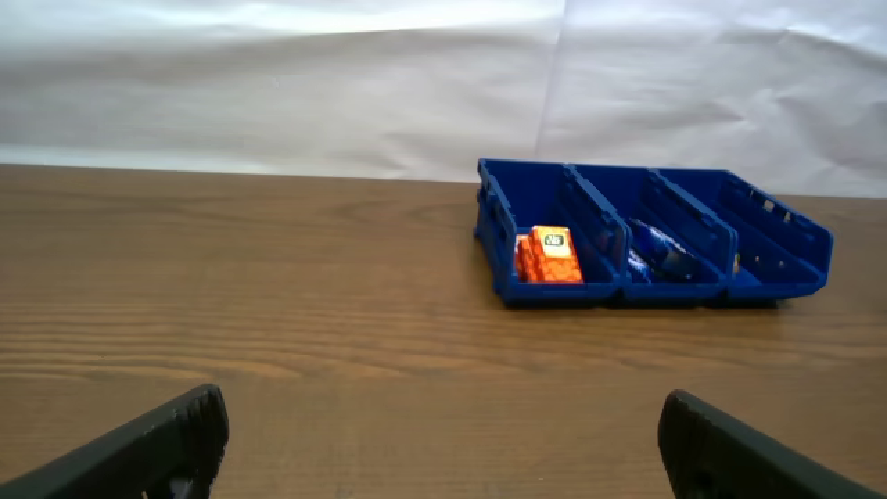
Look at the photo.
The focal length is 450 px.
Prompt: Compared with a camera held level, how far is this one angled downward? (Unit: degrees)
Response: 32

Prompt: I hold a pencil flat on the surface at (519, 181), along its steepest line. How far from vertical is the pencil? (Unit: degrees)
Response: 3

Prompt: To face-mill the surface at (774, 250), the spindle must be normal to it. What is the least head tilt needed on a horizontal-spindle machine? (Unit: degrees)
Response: 3

